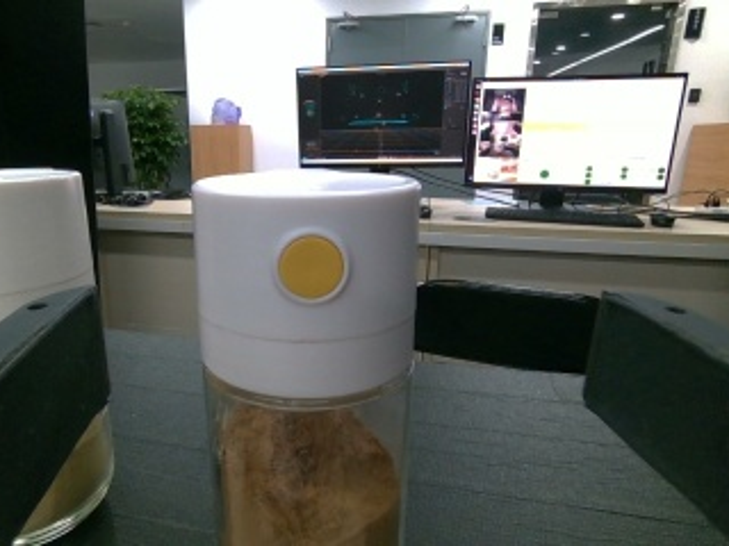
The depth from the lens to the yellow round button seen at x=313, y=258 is 4 in.
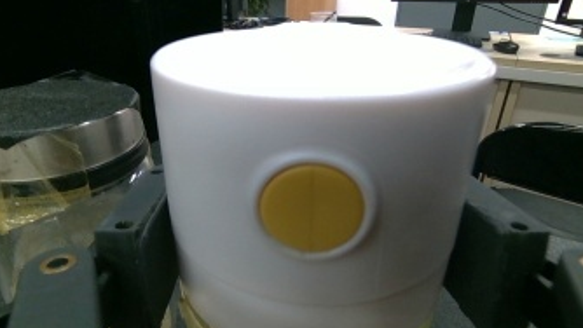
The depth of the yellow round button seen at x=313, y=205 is 2 in.
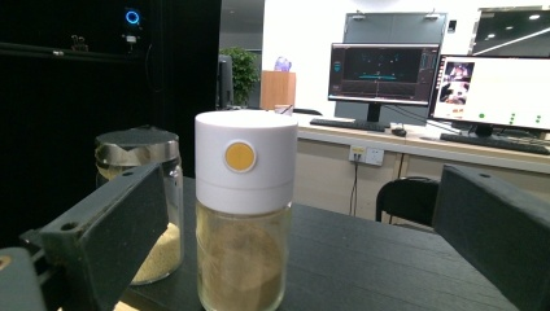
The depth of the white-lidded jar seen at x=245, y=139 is 5 in.
